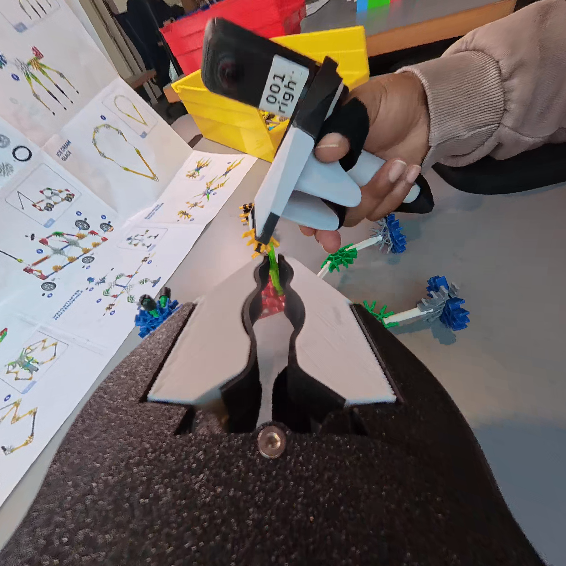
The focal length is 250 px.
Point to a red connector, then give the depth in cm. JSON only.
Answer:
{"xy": [270, 301], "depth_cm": 16.7}

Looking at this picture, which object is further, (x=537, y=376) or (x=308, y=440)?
(x=537, y=376)

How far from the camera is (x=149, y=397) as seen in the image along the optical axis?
0.208 ft

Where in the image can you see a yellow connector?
[255,241]

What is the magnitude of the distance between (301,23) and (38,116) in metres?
0.806

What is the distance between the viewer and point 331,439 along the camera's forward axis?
0.053 metres

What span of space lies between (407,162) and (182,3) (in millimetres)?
4551

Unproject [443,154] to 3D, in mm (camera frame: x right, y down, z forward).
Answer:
(143, -114, 227)

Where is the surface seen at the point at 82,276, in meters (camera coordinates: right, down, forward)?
(-0.277, -0.009, 0.342)

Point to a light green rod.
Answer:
(275, 275)

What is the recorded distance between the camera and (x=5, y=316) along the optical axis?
311 millimetres

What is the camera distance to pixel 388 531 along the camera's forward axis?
4.2cm

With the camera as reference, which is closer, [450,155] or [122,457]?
[122,457]

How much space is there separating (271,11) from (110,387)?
71.9 cm

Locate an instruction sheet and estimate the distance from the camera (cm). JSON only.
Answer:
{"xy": [74, 208], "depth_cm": 35.0}

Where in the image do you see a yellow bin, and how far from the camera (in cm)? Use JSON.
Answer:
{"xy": [236, 121], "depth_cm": 38.7}

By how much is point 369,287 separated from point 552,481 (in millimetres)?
145

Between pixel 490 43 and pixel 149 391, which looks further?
pixel 490 43

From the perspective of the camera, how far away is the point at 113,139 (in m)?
0.381

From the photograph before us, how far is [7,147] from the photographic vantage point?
285mm

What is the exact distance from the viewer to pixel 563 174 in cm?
23.2

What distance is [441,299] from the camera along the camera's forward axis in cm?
17.6
